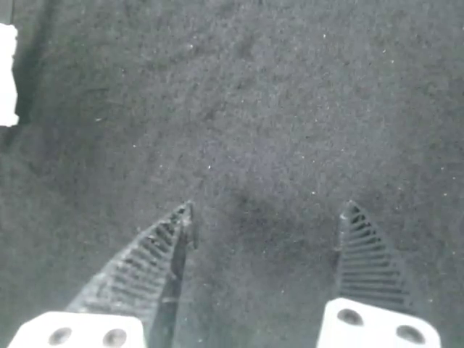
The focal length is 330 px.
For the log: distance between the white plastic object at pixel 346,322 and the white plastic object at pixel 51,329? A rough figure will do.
65mm

